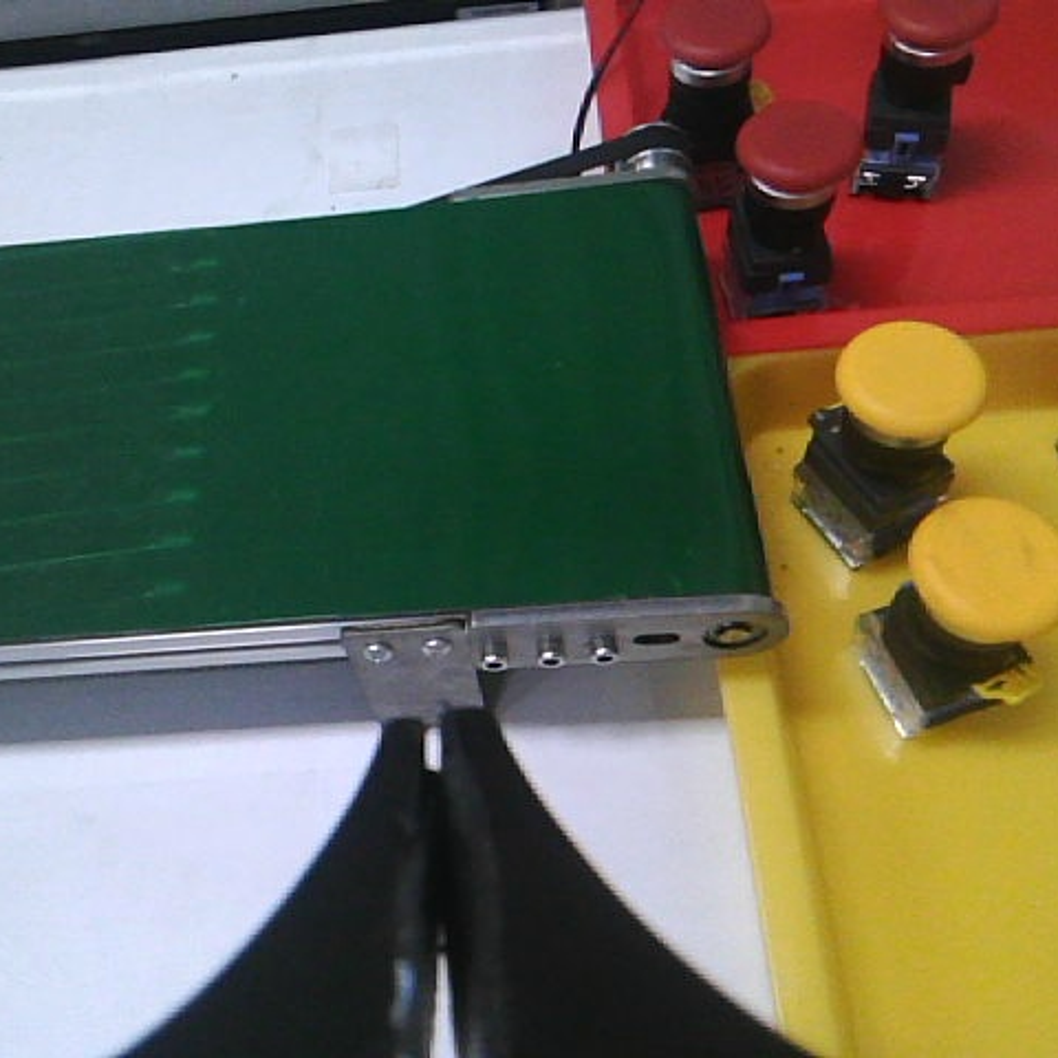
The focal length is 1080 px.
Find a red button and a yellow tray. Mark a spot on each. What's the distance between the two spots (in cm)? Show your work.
Red button: pixel (713, 34), depth ~ 37.1 cm
Yellow tray: pixel (953, 871), depth ~ 29.9 cm
Difference in the image plane ~ 26.4 cm
Depth difference = 37.1 - 29.9 = 7.2 cm
Distance = sqrt(difference in the image plane**2 + depth difference**2) = sqrt(26.4**2 + 7.2**2) = 27.4 cm
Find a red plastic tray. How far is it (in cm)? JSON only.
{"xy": [1026, 241], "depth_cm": 40.6}
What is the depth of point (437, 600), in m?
0.283
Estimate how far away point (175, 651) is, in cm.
29.0
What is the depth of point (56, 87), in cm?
52.8
